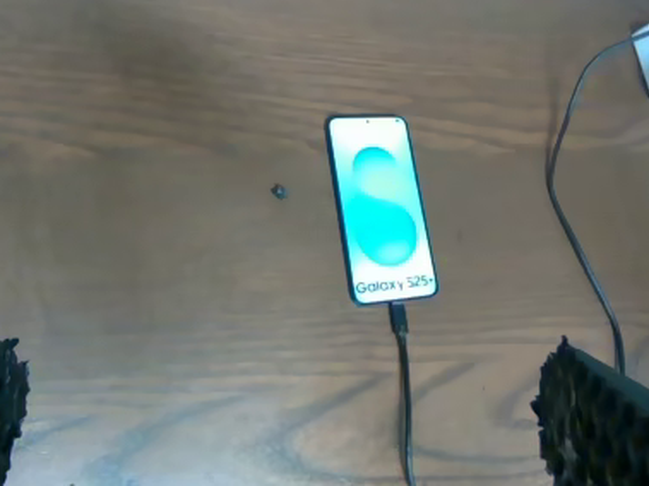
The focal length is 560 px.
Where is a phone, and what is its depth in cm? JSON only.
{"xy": [379, 201], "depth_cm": 46.7}
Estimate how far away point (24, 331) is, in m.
0.372
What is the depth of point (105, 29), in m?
0.452
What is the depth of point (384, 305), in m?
0.448
